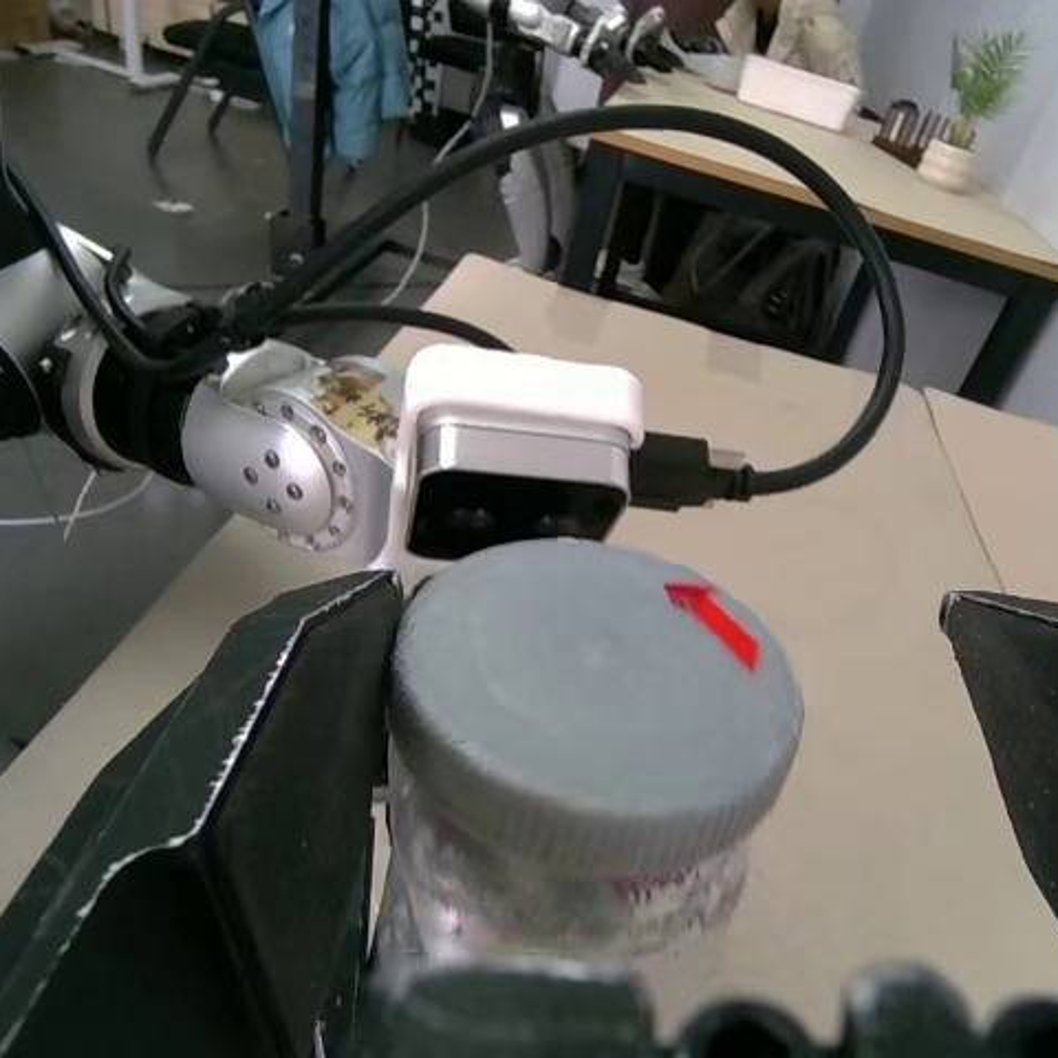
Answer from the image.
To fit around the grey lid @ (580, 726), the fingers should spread 0.042 m.
